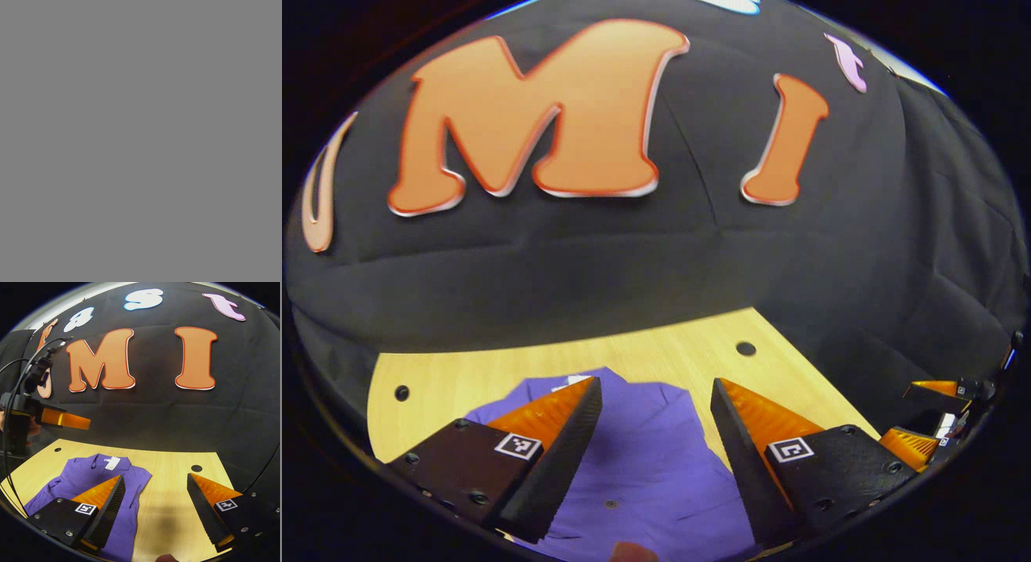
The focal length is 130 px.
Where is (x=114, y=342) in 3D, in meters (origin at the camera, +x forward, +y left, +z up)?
(0.403, 0.111, 0.362)

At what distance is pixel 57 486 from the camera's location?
0.37 meters

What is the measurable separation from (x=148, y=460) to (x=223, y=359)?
62.9 centimetres

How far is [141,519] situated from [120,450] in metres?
0.49

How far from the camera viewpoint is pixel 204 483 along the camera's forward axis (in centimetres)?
10.5

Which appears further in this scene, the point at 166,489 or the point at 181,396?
the point at 181,396

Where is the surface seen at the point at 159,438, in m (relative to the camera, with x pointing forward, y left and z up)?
(0.629, -0.099, -0.096)

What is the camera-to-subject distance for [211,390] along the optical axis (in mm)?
432

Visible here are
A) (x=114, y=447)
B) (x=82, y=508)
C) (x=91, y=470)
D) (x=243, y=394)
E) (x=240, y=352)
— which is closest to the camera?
(x=82, y=508)

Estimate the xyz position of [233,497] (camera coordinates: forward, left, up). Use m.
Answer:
(0.061, -0.074, -0.070)

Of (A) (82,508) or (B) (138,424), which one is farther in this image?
(B) (138,424)

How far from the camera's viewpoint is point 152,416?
563 mm

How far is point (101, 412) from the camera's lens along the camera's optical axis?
23.97 inches

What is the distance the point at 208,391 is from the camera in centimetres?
43.7

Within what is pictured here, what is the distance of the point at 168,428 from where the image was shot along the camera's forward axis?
1.907ft

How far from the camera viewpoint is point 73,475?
449 millimetres

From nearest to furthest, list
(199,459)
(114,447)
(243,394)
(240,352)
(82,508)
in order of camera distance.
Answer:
1. (82,508)
2. (240,352)
3. (243,394)
4. (199,459)
5. (114,447)

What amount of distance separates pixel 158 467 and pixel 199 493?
48.6cm

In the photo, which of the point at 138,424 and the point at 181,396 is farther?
the point at 138,424

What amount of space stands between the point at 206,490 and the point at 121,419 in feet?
1.79

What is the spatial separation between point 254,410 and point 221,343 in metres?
0.38

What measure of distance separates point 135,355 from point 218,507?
0.52 m

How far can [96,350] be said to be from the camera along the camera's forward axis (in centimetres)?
43.2
